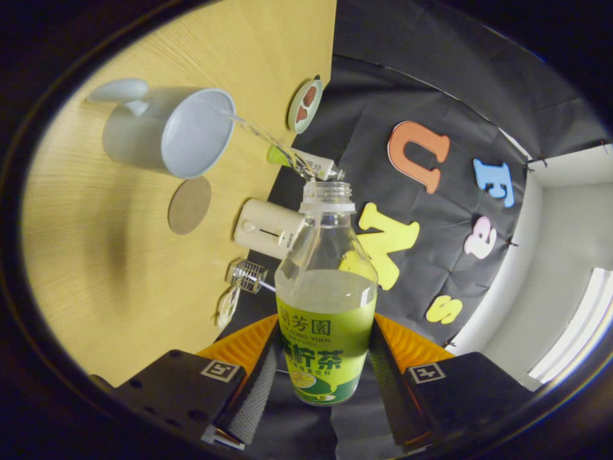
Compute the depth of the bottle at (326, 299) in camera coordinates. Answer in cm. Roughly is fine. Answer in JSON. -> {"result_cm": 10}
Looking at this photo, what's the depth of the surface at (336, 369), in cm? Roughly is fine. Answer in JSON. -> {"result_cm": 10}
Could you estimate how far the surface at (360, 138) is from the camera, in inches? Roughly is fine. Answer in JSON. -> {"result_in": 27}
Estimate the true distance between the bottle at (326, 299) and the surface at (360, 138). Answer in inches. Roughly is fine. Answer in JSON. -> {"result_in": 30}
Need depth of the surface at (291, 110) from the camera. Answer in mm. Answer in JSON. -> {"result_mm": 377}
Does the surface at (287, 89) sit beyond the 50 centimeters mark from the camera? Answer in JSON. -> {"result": false}
